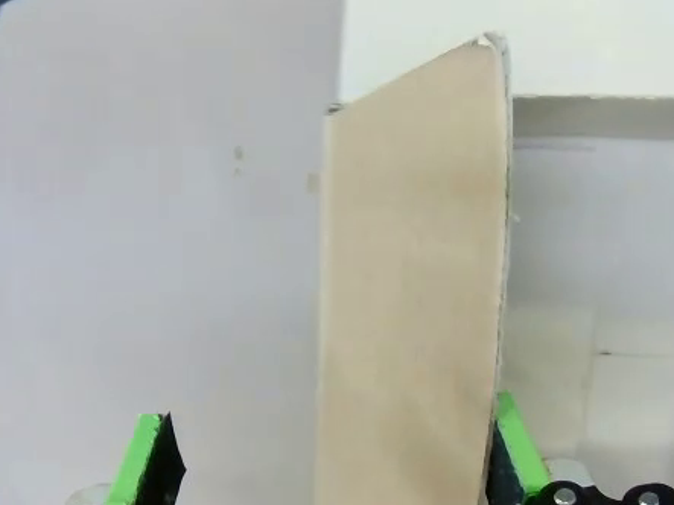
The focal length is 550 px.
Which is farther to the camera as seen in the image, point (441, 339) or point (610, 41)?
point (610, 41)

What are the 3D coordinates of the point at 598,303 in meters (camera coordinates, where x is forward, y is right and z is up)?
(0.293, 0.152, -0.028)

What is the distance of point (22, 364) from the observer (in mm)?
464

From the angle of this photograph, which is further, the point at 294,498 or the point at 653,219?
the point at 294,498

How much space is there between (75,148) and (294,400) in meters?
0.280

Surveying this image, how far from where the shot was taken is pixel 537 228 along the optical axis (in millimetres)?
305

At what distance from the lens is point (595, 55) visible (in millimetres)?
205

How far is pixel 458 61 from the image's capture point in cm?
13.9

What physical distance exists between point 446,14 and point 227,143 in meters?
0.195

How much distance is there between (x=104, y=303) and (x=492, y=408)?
0.371m

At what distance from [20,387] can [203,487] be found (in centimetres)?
22.5

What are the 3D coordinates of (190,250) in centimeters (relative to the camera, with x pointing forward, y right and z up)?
(38.8, -10.6, 0.2)

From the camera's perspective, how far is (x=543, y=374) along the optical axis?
0.305 meters

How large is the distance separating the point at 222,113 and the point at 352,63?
16.0 cm

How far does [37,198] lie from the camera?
17.56 inches

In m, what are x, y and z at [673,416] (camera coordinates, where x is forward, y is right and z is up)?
(0.277, 0.203, -0.095)

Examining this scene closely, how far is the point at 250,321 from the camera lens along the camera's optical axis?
37.3cm

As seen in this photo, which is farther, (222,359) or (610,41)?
(222,359)

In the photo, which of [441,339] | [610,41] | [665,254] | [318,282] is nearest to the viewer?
[441,339]

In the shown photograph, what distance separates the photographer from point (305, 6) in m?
0.352

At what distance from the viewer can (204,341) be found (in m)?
0.386

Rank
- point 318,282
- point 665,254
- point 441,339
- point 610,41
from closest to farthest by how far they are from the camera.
point 441,339 < point 610,41 < point 665,254 < point 318,282

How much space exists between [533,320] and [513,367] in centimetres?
3.0
